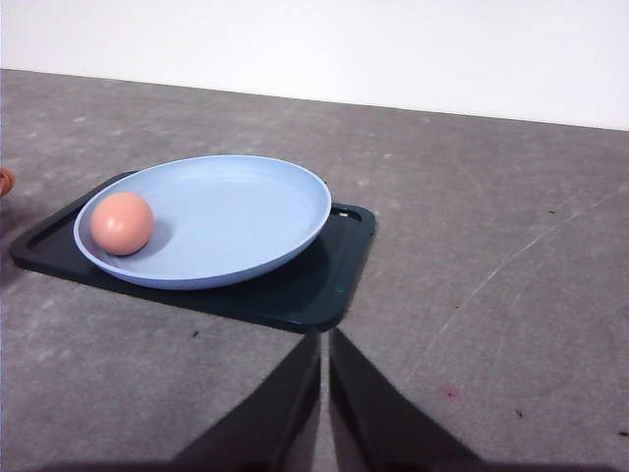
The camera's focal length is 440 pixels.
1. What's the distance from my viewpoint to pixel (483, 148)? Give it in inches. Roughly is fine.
23
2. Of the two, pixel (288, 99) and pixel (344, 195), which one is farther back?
pixel (288, 99)
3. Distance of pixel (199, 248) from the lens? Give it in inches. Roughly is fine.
14
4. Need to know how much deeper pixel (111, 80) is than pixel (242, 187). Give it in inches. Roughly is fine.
15
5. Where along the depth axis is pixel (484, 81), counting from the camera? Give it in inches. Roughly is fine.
26
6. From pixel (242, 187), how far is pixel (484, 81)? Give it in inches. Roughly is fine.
17
